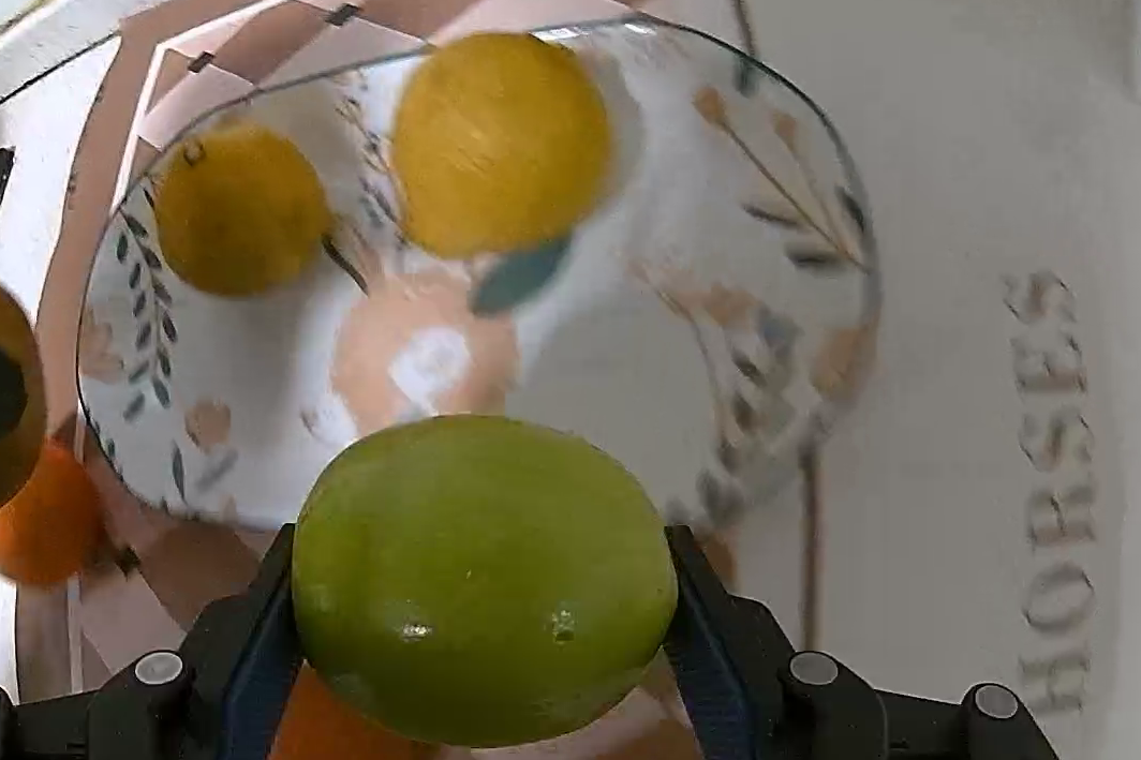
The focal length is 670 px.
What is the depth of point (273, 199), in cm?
19.2
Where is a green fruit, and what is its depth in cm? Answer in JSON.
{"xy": [485, 589], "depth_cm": 8.3}
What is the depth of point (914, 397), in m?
0.167
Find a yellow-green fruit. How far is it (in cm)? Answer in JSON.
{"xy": [502, 134], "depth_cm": 15.5}
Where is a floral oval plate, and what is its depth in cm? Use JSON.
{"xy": [699, 328], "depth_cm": 18.4}
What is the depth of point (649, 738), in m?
0.170
